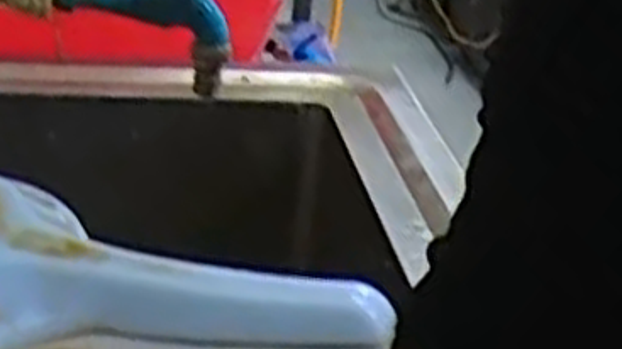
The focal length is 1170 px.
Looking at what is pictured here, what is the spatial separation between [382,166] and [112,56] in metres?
0.23

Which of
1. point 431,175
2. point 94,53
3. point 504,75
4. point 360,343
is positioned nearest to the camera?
point 360,343

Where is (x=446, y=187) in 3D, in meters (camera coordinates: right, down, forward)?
(0.086, 0.008, 0.757)

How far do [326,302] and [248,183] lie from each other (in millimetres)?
757

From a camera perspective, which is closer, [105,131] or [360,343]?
[360,343]

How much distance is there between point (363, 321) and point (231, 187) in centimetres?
75.8

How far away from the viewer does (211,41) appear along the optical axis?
0.61 metres

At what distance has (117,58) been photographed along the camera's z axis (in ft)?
2.84

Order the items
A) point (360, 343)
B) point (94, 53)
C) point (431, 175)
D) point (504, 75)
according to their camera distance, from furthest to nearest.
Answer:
point (94, 53), point (431, 175), point (504, 75), point (360, 343)

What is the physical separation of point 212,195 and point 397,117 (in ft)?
0.50

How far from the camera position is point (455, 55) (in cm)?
269.6

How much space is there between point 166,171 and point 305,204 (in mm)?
108

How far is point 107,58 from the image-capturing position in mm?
863

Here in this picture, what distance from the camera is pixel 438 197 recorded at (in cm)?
75.8

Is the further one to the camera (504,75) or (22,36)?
(22,36)

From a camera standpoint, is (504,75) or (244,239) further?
(244,239)

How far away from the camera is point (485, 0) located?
269.0 centimetres

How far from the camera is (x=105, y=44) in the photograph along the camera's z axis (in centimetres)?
85.4

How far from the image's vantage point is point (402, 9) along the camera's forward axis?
272.4 centimetres

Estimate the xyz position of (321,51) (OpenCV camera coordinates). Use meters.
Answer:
(0.013, -0.155, 1.483)

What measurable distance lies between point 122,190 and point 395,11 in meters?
1.91

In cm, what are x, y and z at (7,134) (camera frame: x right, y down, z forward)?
(-21.9, -2.9, 83.4)

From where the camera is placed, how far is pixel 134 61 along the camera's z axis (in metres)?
0.87
